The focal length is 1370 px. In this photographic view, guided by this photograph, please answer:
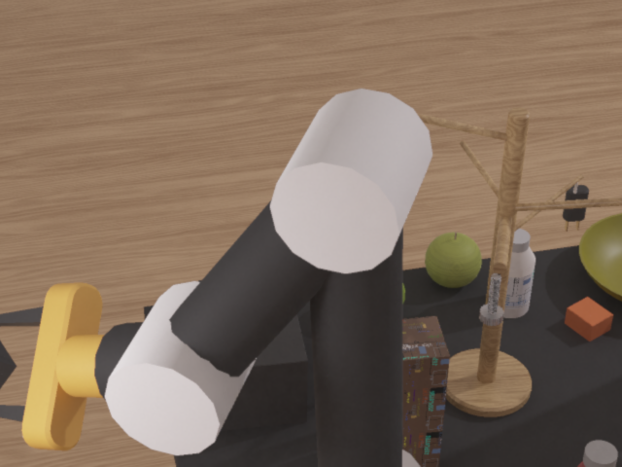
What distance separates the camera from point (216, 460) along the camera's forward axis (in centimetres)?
145.0

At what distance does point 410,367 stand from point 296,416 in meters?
0.204

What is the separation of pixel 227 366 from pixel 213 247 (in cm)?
165.3

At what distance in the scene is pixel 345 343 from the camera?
43.30 inches

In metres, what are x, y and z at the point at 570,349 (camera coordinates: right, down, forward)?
(0.302, 0.135, 1.596)

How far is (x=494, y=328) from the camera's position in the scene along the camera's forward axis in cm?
147.8

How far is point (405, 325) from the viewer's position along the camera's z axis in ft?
4.479

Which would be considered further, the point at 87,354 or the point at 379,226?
the point at 87,354

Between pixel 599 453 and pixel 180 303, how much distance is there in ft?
1.367

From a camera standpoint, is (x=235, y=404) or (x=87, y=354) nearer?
(x=87, y=354)

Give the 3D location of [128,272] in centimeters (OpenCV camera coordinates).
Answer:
(-35.5, 7.7, 268.0)

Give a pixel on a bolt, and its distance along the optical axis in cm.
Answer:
[492, 309], 135.2 cm

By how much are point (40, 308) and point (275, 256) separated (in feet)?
1.029

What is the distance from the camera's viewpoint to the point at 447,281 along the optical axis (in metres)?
1.654

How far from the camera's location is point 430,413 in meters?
1.375

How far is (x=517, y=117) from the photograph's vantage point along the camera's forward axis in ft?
4.324

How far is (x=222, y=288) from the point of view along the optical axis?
1.077 m
